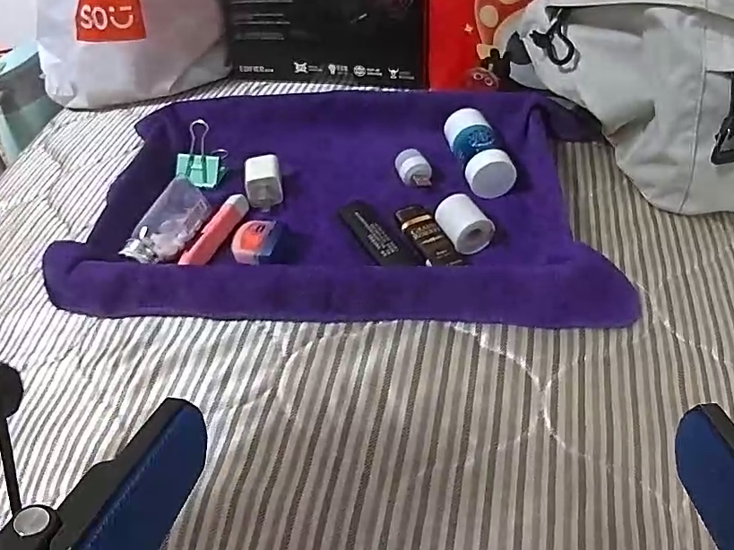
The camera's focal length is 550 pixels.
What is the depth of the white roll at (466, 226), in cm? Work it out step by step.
True span ≈ 4.2 cm
Edge pixels: (446, 199), (483, 248)
Span in pixels = sqrt((483 - 446)^2 + (248 - 199)^2) = 61 px
Depth = focal length * true span / span in pixels = 550 * 4.2 / 61 = 37.9 cm
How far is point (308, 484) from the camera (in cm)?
25.9
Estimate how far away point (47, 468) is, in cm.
24.5
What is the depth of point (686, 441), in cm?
10.3
